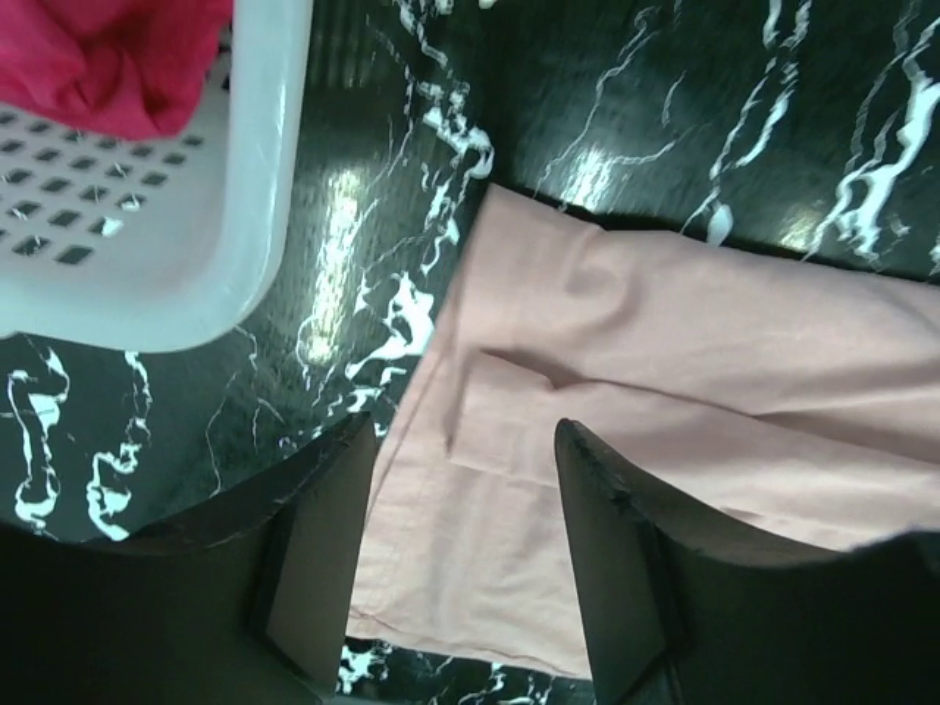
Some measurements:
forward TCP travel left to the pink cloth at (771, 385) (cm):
6.7
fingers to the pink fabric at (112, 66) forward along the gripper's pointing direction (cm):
10.0
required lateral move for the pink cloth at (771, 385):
right
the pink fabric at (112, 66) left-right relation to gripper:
left
